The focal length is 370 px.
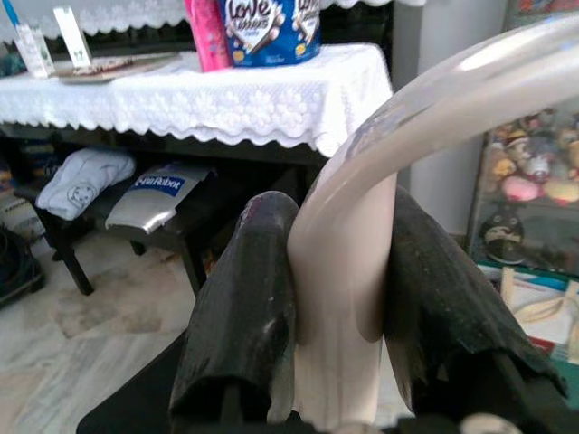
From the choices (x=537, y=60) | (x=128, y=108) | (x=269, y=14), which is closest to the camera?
(x=537, y=60)

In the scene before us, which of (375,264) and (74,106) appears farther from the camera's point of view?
(74,106)

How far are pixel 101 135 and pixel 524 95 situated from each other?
3.053 ft

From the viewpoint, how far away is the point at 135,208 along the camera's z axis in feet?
2.62

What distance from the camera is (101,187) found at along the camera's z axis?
2.993ft

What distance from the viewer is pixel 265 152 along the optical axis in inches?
25.06

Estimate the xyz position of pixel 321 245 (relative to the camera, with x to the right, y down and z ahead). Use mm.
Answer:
(6, 6, 62)

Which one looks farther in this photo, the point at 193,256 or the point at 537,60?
the point at 193,256

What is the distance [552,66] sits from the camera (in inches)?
2.37

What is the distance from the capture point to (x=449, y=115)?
67 mm

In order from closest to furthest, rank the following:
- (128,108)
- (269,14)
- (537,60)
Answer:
1. (537,60)
2. (269,14)
3. (128,108)

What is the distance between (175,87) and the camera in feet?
2.25

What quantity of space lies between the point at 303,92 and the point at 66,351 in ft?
3.33

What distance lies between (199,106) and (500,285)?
742 mm

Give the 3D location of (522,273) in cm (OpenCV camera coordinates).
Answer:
(52.5, 13.8, 81.2)

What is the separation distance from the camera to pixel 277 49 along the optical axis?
625 millimetres

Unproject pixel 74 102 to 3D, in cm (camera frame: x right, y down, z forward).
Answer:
(-48.6, -25.1, 85.0)

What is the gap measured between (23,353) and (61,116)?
70.9cm

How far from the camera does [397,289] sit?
0.07 metres

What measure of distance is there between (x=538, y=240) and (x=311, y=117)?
66.4 cm

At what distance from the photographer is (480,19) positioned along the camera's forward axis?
934 millimetres

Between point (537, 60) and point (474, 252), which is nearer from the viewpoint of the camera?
point (537, 60)

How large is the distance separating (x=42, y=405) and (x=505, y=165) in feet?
4.11
